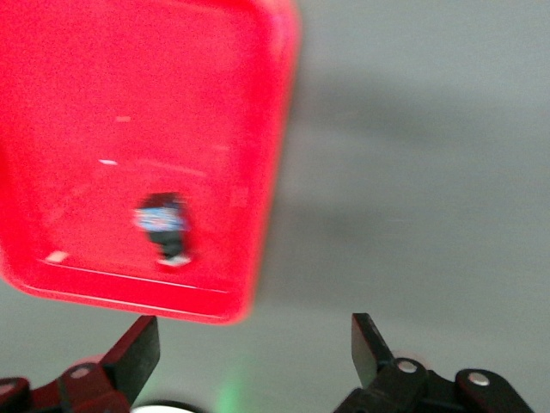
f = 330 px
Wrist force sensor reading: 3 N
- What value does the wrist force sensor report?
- 3 N
- Please determine how far apart the point located at column 162, row 225 and the red tray located at column 130, row 87 are.
- 119 mm.
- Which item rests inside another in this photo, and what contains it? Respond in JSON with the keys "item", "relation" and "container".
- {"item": "small dark object with a light blue band", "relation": "in", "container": "red tray"}
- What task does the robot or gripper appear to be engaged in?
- It appears to be picking up a small object from a tray or placing it there.
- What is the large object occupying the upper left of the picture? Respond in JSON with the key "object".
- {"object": "red tray"}
- The point at column 469, row 40 is how far from the point at column 141, row 54?
- 242 mm.
- Compared with the point located at column 162, row 225, is the point at column 141, row 54 closer to the camera?
- Yes.
